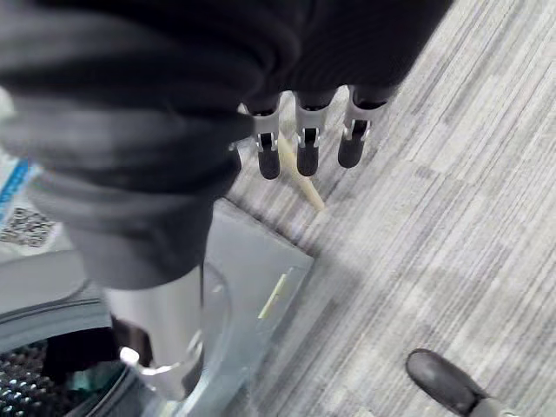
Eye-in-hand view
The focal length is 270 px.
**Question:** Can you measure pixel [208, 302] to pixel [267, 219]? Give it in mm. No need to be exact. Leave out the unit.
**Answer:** 389

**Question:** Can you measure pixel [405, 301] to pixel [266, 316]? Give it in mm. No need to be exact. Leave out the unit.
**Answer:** 272

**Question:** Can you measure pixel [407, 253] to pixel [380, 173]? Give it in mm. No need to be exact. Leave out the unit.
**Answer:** 187

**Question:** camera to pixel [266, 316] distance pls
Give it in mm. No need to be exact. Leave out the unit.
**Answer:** 503

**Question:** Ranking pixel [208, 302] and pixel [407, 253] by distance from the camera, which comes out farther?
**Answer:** pixel [407, 253]

